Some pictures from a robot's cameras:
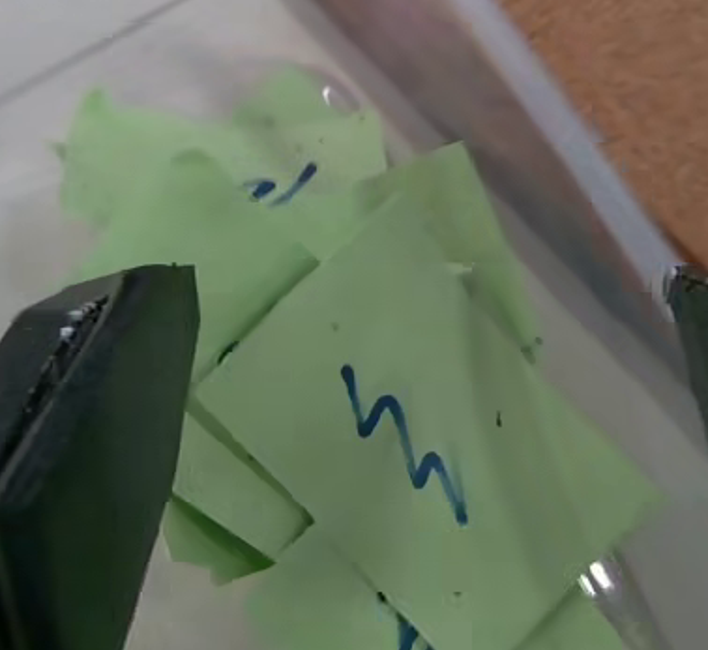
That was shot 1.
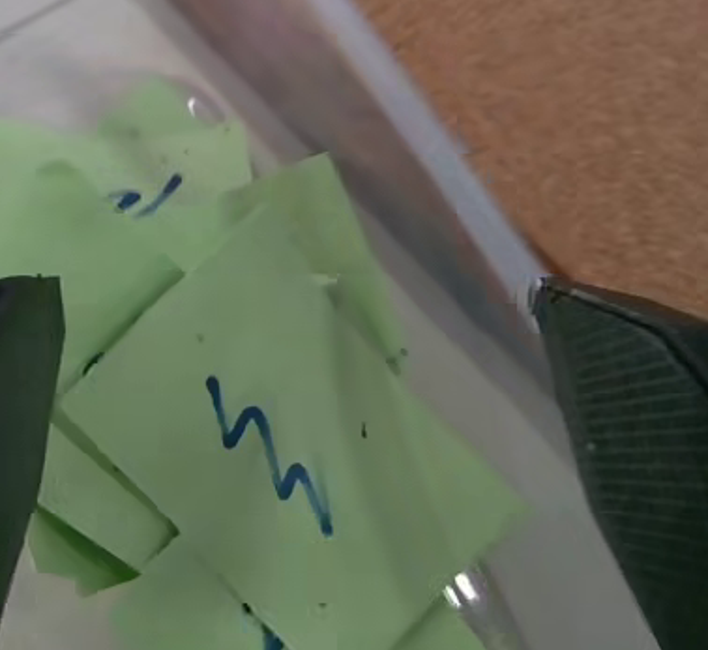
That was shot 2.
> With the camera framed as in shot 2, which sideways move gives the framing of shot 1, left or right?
Left
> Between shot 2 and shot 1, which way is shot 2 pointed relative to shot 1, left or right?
Right
